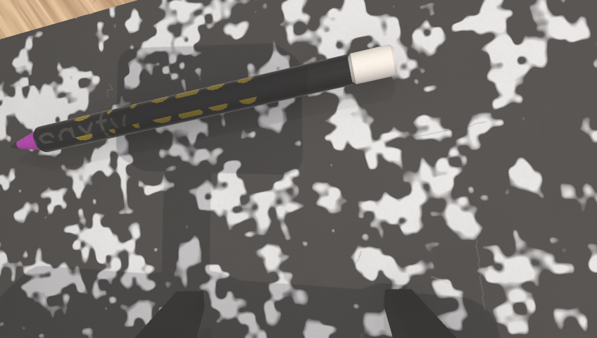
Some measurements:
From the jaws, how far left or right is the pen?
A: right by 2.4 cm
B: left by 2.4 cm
B
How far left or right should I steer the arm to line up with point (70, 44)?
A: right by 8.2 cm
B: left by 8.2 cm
B
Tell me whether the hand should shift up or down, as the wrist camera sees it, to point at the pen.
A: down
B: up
B
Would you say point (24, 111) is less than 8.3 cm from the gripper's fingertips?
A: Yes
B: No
B
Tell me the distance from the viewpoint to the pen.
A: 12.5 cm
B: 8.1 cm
A
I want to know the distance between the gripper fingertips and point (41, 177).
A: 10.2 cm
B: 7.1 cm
A
